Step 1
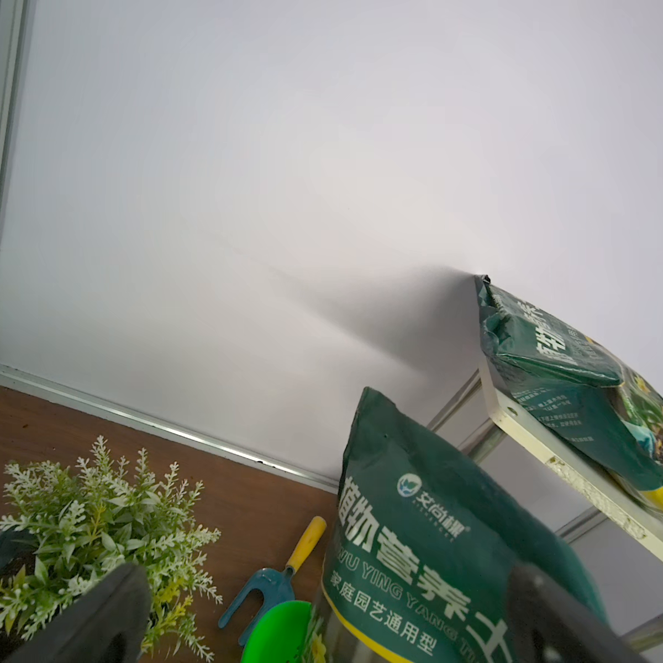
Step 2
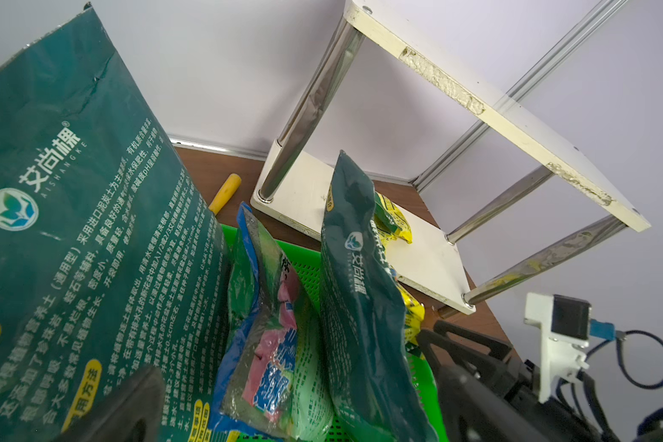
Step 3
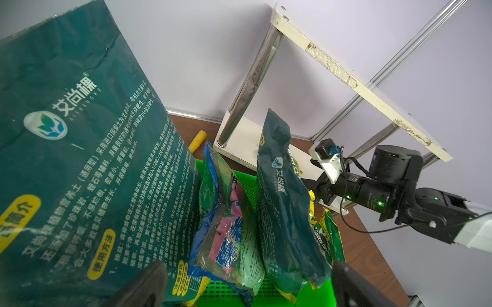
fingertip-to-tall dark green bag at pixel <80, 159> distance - 12.5 centimetres
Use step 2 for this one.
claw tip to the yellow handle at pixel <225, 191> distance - 42.6 centimetres
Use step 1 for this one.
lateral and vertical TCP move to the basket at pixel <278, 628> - Left: 4.1 centimetres; down: 29.9 centimetres
